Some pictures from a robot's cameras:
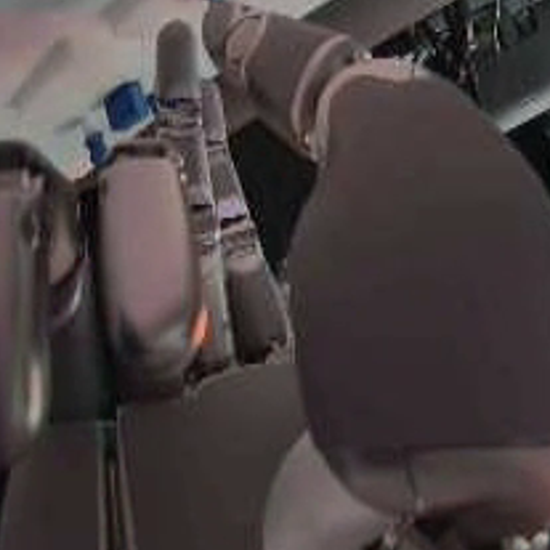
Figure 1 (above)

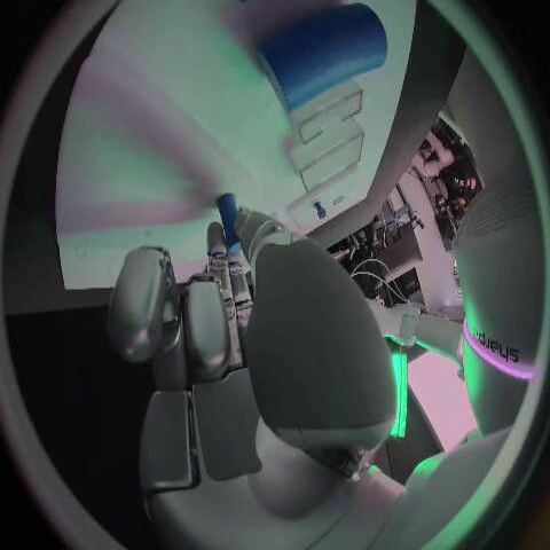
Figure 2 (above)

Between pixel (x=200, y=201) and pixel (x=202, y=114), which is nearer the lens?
pixel (x=202, y=114)

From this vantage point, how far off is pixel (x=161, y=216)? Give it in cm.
10.6 cm

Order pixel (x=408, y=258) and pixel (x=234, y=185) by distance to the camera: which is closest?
pixel (x=234, y=185)

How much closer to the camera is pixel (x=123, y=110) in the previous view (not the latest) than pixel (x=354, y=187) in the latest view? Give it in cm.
4.9 cm

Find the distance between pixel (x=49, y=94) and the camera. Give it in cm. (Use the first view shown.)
14.6 cm

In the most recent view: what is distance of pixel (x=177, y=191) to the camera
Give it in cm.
9.6 cm

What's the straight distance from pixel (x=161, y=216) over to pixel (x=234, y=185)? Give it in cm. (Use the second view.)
6.5 cm

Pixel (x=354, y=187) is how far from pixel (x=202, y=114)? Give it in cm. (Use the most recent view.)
25.1 cm

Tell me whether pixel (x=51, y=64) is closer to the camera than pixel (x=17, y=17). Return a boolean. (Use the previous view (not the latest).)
false

